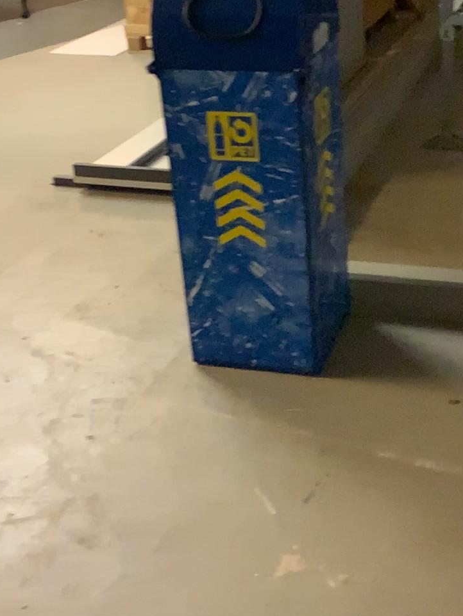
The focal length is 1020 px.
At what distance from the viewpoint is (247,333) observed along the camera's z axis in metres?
2.74

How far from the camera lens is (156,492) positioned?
2.38 m

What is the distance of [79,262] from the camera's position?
3.50 m

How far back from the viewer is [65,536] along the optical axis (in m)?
2.28

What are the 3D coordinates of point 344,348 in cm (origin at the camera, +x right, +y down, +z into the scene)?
(32, 11, 286)

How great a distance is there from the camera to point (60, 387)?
2.81 m

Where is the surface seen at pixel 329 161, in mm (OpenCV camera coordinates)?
(265, -396, 2714)

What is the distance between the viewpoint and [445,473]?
7.67ft

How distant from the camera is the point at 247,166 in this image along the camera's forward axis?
2.50 metres

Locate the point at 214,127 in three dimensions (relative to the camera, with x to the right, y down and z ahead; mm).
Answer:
(-43, -440, 2461)

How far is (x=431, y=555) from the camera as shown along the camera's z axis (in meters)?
2.11

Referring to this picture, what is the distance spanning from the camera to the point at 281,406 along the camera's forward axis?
8.70 feet
